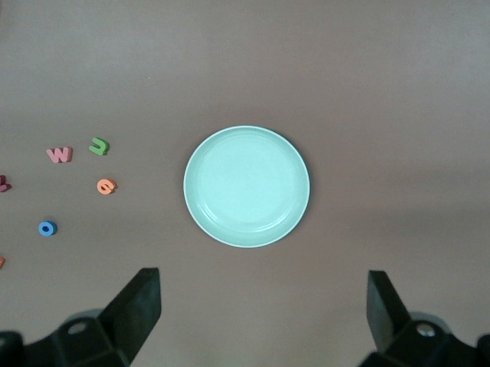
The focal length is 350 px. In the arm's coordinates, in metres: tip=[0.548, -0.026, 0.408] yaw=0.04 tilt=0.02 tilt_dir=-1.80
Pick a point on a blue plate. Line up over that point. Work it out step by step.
Blue plate: at (246, 184)
Where the gripper would land: (282, 152)
Gap right in the image ≈ -0.059 m
Gap up in the image ≈ -0.053 m
Image right, in the arm's axes = (cos(yaw), sin(yaw)) = (cos(0.04), sin(0.04)) = (0.999, 0.040)
Image up, in the arm's axes = (-sin(yaw), cos(yaw)) = (-0.040, 0.999)
Move = gap right × image right + gap up × image up = -0.059 × (0.999, 0.040) + (-0.053) × (-0.040, 0.999) = (-0.057, -0.055) m
Goal = tip + move = (0.548, -0.026) + (-0.057, -0.055) = (0.491, -0.081) m
Distance to move = √((-0.057)² + (-0.055)²) = 0.079 m
Lined up to begin with (within 0.02 m)? 0.079 ≥ 0.02, so no
